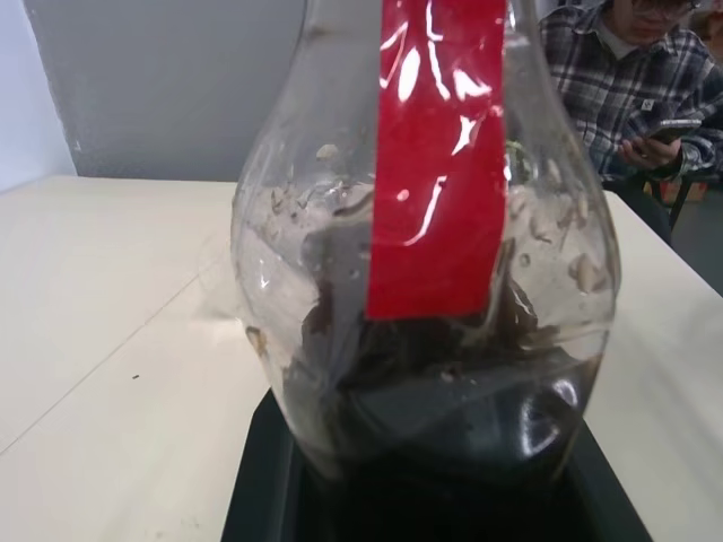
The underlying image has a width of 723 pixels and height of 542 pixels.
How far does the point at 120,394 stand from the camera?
254 mm

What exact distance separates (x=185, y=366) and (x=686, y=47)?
3.827 feet

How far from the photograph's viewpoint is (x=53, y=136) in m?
0.693

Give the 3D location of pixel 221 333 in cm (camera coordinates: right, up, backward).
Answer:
(-9.4, -4.1, -30.6)

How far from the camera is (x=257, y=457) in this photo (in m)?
0.064

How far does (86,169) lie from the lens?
2.359 ft

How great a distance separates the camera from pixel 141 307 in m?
0.339

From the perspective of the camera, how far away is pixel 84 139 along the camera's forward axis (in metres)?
0.695

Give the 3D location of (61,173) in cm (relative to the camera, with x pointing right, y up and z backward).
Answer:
(-48.4, 16.6, -71.8)

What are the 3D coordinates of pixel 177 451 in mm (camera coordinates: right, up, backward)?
(-89, -87, -218)

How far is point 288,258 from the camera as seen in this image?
0.438ft

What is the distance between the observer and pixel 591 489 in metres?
0.063

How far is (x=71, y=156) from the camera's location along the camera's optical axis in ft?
2.375

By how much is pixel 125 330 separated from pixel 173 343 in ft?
0.140

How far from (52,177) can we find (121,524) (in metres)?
0.721
